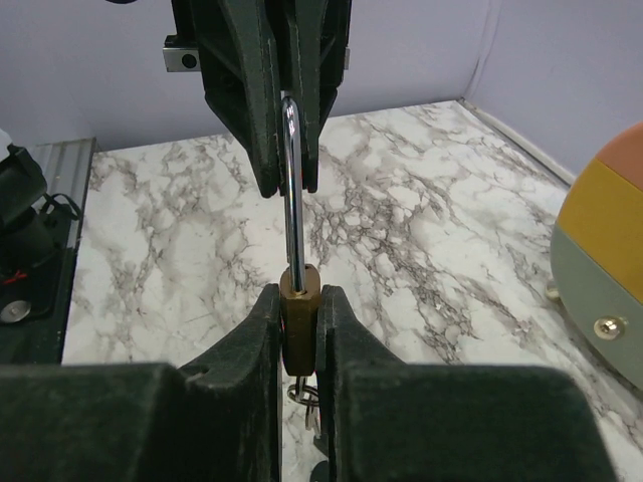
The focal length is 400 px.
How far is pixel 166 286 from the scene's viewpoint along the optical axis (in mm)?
465

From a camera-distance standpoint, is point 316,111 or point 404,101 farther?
point 404,101

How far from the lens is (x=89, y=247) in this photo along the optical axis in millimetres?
508

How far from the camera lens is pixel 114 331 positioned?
0.420 metres

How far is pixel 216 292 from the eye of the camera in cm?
45.9

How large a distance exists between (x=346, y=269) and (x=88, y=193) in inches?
16.06

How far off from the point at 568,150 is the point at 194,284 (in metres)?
0.615

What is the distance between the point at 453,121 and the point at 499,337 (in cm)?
48.3

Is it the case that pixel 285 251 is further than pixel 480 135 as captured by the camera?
No

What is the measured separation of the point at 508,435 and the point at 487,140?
76.6 cm

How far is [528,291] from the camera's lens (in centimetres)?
46.5

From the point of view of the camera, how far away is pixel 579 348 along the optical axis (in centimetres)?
41.2

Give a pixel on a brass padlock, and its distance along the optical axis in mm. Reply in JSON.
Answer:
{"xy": [299, 291], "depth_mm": 115}

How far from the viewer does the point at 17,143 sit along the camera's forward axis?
662mm

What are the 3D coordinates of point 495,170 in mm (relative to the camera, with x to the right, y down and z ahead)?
(283, -119, 645)

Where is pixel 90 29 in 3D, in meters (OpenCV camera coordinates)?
(-0.347, -0.319, 0.583)

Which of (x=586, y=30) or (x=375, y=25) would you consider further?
(x=375, y=25)

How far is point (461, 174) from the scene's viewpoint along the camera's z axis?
0.634 meters
